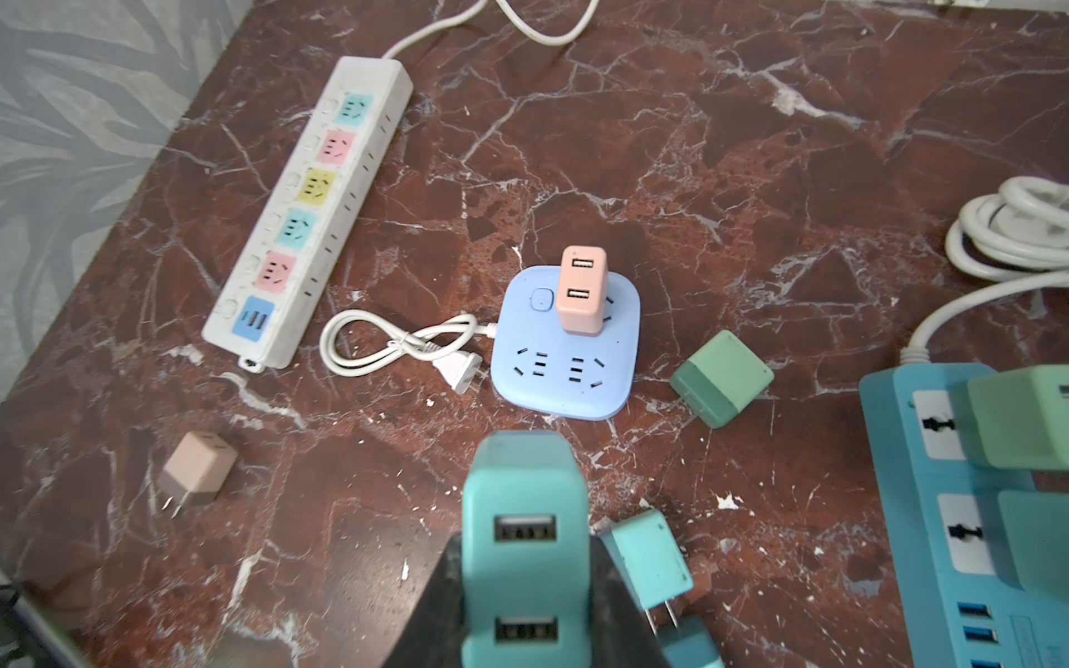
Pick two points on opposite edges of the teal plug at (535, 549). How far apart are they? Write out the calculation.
Actual span ~ 2.6 cm
Endpoints: (462, 549), (589, 549)
Span in the image = 589 - 462 = 127 px
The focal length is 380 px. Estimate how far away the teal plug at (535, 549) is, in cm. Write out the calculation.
Depth = focal length * actual span / span in the image = 380 * 2.6 / 127 = 7.8 cm
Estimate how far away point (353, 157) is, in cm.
35.4
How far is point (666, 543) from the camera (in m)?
0.219
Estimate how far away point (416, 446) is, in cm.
29.7
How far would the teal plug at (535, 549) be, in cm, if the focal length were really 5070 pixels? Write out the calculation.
Depth = focal length * actual span / span in the image = 5070 * 2.6 / 127 = 103.8 cm
